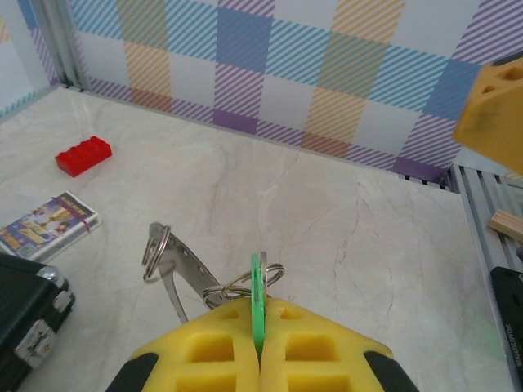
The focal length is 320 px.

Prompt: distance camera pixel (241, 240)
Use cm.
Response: 38.7 centimetres

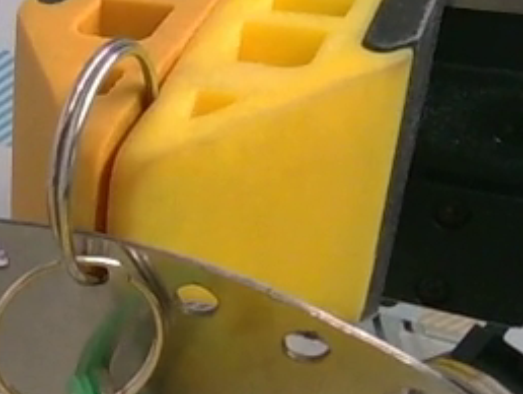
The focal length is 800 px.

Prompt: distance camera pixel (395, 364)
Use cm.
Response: 8.0 centimetres

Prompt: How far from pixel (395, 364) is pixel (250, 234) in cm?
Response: 2.0 centimetres

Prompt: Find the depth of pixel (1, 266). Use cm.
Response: 8.2 centimetres

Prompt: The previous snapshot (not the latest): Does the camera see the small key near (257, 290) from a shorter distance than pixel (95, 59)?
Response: Yes

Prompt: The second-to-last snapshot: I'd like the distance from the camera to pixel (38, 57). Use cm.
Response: 56.7 centimetres

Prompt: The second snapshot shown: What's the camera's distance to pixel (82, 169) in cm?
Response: 7.9 centimetres

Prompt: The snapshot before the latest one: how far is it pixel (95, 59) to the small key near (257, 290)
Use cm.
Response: 68.4 centimetres

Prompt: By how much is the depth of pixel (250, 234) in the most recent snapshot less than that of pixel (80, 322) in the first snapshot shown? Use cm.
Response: 21.0 centimetres

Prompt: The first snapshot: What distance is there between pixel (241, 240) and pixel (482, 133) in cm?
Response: 29.4 centimetres

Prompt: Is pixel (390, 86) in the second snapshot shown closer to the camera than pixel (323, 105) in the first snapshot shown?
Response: Yes

